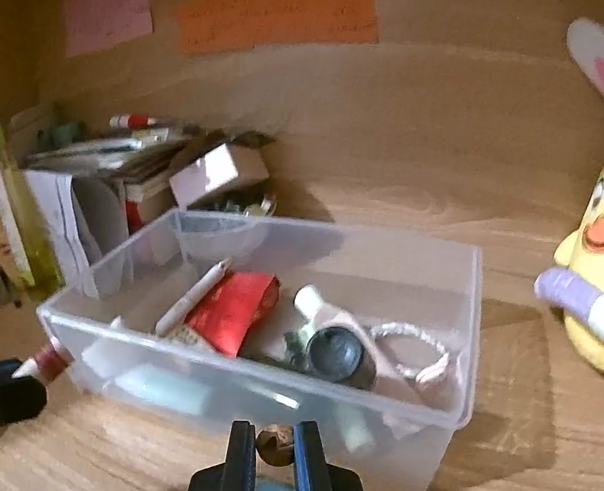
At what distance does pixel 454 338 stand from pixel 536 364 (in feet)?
0.23

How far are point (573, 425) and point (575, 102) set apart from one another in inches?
10.27

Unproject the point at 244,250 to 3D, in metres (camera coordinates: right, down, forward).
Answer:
(-0.048, 0.004, 0.351)

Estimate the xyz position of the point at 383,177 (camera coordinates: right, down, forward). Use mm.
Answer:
(79, -67, 400)

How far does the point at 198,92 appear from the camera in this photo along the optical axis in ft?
1.40

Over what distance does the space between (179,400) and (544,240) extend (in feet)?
1.14

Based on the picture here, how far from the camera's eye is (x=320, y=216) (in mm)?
440

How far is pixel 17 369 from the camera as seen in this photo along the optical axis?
14.1cm

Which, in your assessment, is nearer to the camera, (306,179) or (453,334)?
(453,334)

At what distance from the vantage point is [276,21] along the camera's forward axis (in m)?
0.36

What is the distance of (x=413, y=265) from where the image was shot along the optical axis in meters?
0.30

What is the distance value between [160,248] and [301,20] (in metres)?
0.25

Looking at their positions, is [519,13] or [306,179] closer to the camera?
[519,13]

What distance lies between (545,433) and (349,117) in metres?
0.31

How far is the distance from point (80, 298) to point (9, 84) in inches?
16.15

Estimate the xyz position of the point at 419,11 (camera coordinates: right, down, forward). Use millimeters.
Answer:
(103, -208, 316)

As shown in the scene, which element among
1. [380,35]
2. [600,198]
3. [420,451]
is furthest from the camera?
[380,35]

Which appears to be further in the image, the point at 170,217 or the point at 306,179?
the point at 306,179

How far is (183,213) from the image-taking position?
358 mm

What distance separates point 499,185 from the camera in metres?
0.36

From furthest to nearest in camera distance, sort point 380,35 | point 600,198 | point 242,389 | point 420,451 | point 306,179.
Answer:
point 306,179 → point 380,35 → point 600,198 → point 242,389 → point 420,451

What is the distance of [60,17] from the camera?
0.43m

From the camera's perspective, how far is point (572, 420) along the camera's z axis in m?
0.22
